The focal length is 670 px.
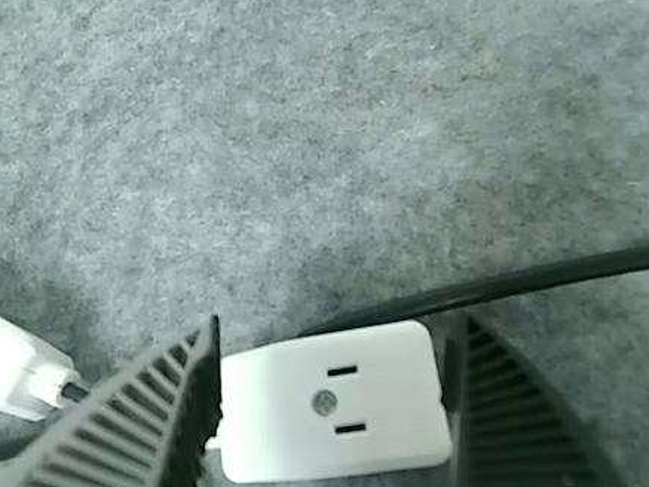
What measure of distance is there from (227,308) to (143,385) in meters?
0.078

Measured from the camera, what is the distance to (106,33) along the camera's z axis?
0.717 feet

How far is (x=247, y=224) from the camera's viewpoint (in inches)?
7.28

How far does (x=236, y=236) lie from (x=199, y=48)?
6.6 centimetres

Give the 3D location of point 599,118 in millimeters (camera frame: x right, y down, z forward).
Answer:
(70, -32, 175)

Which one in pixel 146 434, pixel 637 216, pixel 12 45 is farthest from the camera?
pixel 12 45

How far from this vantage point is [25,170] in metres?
0.207

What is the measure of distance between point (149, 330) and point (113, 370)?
0.55 inches

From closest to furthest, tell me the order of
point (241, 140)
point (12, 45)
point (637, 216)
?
point (637, 216)
point (241, 140)
point (12, 45)

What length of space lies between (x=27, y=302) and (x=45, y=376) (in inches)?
1.45

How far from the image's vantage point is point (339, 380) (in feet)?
0.474

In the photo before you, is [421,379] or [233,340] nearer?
[421,379]

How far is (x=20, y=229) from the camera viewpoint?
0.655 feet

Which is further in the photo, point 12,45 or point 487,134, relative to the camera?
point 12,45

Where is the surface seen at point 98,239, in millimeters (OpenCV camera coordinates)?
(-66, -1, 193)

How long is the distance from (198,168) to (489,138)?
82 mm

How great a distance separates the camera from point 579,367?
157 mm

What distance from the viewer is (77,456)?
88mm

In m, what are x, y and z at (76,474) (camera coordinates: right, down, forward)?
(-0.031, 0.029, 0.085)

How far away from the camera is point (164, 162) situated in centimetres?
19.7

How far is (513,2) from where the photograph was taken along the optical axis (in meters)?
0.191

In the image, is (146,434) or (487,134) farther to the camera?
(487,134)

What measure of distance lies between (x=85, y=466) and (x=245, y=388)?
2.52 inches
